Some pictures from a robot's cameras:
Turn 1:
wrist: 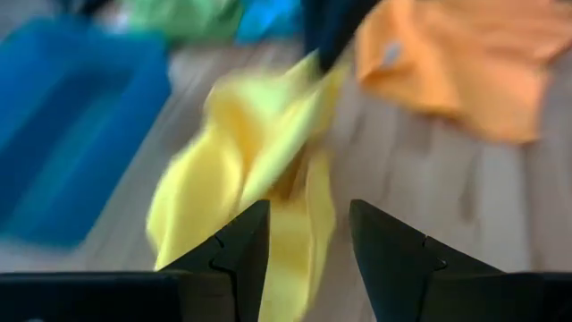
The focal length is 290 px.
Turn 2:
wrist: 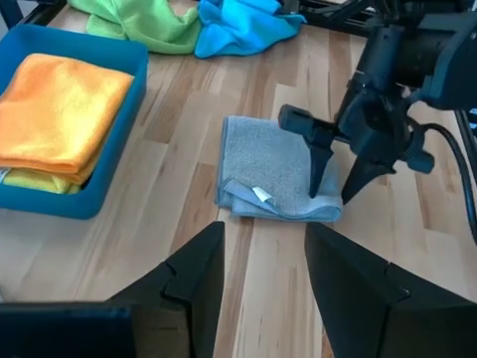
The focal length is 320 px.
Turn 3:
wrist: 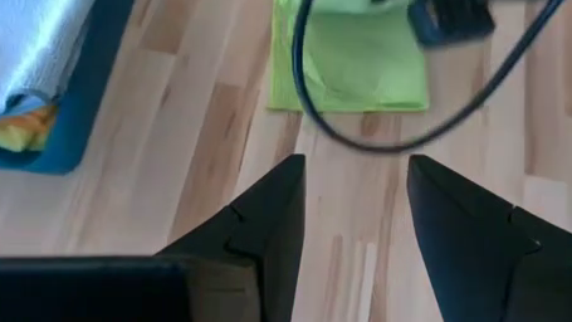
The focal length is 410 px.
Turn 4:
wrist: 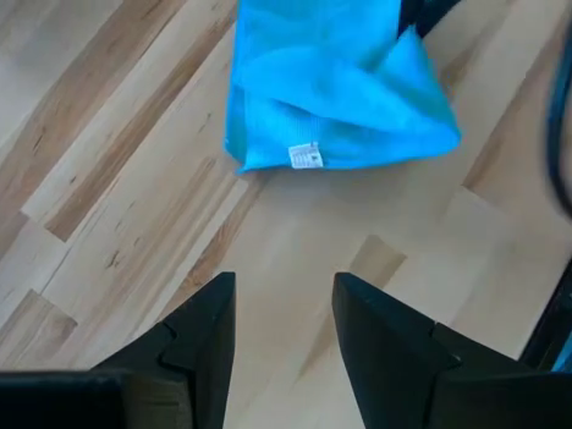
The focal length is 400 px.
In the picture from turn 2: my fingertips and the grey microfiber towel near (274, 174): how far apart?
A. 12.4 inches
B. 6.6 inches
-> A
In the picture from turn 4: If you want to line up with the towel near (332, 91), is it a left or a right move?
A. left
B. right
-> B
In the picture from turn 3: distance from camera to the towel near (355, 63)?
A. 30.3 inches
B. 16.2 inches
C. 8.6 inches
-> B
